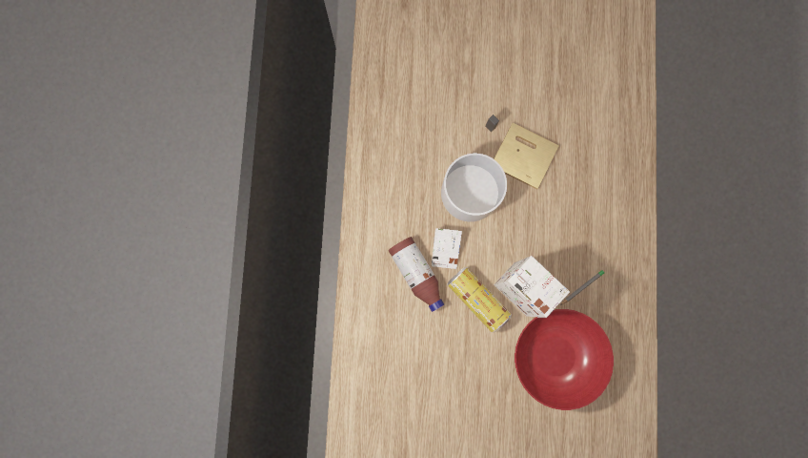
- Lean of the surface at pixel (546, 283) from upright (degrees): 90
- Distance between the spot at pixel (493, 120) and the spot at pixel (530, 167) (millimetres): 126
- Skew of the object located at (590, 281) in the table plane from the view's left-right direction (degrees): 37
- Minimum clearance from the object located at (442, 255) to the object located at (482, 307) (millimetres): 10
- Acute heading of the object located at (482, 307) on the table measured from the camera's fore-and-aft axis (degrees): 45
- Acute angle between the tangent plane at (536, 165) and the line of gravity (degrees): 90
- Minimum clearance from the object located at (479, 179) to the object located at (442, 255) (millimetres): 28
